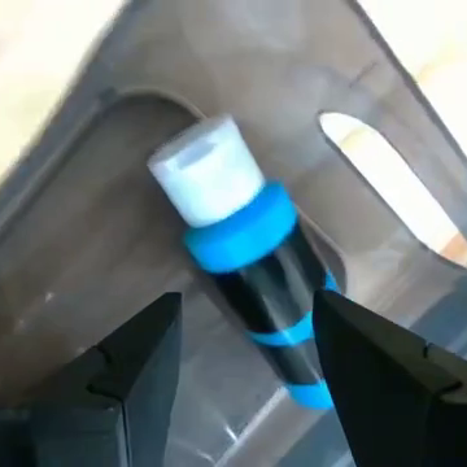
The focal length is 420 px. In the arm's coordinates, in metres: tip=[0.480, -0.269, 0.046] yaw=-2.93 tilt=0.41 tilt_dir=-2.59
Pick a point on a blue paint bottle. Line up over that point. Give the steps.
Blue paint bottle: pixel (239, 240)
Going straight down, the gripper lands at: (237, 291)
Error right in the picture ≈ 0.000 m
Error up in the picture ≈ 0.015 m
Picture right, in the arm's axes = (cos(yaw), sin(yaw)) = (cos(-2.93), sin(-2.93)) = (-0.978, -0.210)
Picture up, in the arm's axes = (-sin(yaw), cos(yaw)) = (0.210, -0.978)
Move = error right * picture right + error up * picture up = 0.000 * (-0.978, -0.210) + 0.015 * (0.210, -0.978) = (0.003, -0.015) m
Target = tip + move = (0.480, -0.269) + (0.003, -0.015) = (0.483, -0.284) m
Distance to move = sqrt(0.003^2 + (-0.015)^2) = 0.015 m
Already lined up (within 0.02 m)? 0.015 < 0.02, so yes
